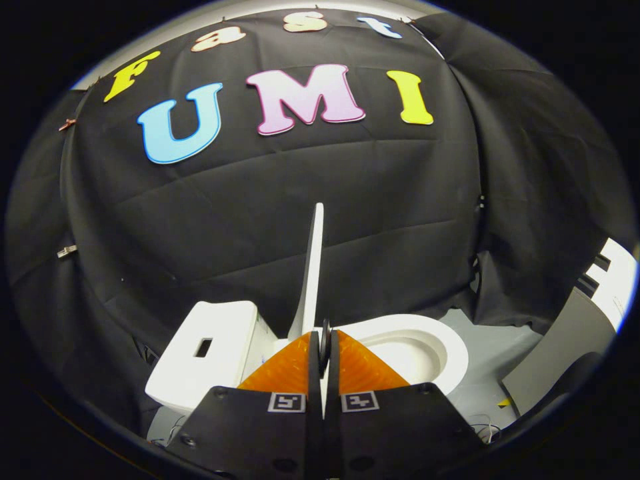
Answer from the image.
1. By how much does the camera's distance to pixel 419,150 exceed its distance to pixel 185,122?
7.6 in.
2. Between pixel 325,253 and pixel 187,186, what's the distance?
21.1 in.
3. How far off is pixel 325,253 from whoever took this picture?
29.8 in.
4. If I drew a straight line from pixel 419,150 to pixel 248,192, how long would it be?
25.3 in.
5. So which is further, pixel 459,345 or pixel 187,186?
Pixel 187,186.
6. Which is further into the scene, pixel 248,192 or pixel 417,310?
Pixel 417,310.
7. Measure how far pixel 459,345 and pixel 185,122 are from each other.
42.8 in.
